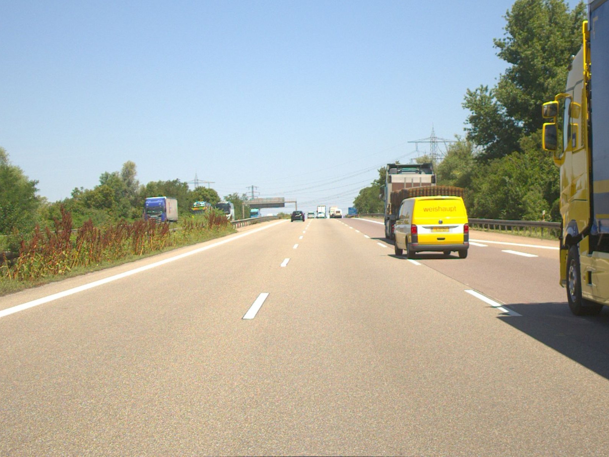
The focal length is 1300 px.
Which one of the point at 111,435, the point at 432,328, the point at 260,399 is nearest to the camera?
the point at 111,435

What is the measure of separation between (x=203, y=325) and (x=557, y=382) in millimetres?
6911

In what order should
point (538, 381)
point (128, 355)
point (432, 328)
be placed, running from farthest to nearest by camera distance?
point (432, 328), point (128, 355), point (538, 381)

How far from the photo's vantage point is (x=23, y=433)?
8950mm

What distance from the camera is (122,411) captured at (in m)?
9.88

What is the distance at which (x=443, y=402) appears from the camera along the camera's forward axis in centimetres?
1012

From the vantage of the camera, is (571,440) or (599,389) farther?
(599,389)

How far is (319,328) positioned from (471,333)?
202 cm

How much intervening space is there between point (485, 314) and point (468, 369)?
6.21m

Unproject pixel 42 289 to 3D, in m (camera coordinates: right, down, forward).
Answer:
(-5.19, 1.19, 25.80)

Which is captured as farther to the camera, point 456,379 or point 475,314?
point 475,314

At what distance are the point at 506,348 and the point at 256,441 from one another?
582 centimetres

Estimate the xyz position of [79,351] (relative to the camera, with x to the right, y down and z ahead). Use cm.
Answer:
(-244, 132, 1413)

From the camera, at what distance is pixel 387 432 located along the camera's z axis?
884 centimetres

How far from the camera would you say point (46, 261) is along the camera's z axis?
29750 millimetres

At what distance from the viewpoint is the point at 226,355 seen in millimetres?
13618

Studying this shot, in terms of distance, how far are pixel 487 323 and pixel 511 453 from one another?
8.85 m

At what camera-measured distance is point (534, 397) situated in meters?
10.4

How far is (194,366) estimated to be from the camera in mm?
12700

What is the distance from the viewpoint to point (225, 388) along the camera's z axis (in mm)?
11120

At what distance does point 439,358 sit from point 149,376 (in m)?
3.06

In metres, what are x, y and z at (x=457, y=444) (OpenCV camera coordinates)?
(0.97, 1.36, 8.29)

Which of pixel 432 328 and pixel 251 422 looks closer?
pixel 251 422
